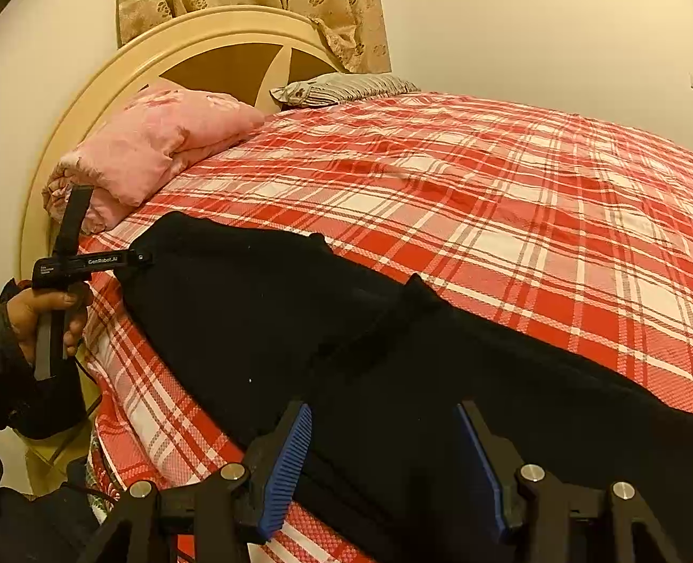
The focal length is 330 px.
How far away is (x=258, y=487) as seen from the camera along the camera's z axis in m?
0.068

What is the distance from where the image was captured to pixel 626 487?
4.8cm

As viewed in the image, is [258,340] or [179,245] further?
[179,245]

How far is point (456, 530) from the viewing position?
4.23 inches

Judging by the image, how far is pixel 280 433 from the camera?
0.093 m

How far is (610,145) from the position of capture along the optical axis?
59.9 cm

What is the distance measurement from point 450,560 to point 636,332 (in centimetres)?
20.5

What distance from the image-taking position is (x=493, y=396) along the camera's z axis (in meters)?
0.152

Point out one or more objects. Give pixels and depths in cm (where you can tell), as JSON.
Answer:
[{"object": "cream headboard", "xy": [190, 57]}, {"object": "black pants", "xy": [376, 361], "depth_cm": 18.8}, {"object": "red plaid bed", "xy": [536, 211], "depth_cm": 33.2}, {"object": "striped pillow", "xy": [344, 86], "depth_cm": 118.5}]

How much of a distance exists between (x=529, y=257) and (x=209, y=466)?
30.7cm

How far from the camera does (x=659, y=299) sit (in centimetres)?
18.7

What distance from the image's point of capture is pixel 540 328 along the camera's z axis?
0.198 m

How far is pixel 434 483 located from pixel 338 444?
0.178 feet

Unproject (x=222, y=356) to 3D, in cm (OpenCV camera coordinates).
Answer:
(-9.1, 5.2, 22.2)

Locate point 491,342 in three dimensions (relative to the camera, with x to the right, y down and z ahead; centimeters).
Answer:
(8.5, 3.4, 17.7)

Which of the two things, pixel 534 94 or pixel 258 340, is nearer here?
pixel 258 340

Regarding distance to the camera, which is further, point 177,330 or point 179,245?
point 179,245

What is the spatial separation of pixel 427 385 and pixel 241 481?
0.405 feet
